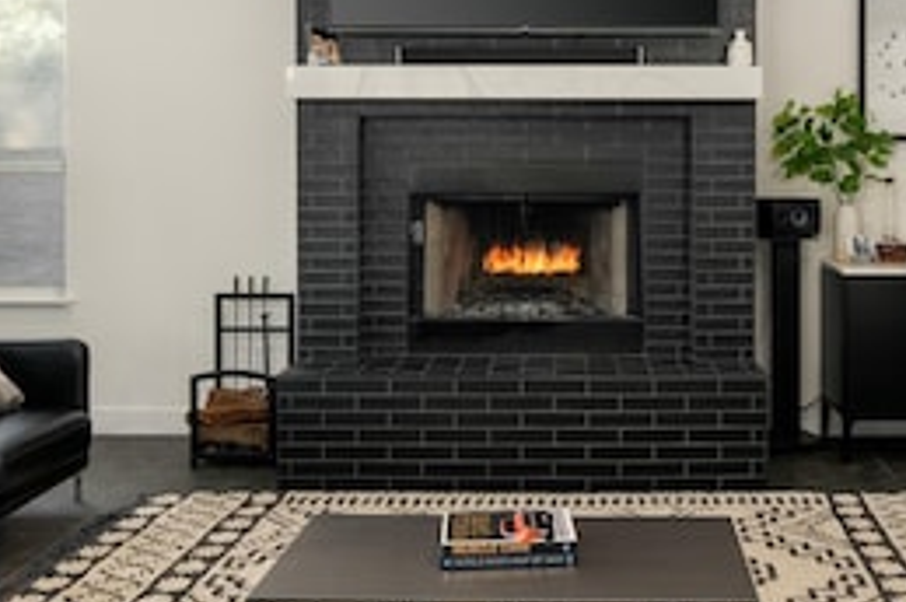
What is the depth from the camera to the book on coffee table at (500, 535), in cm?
278.3
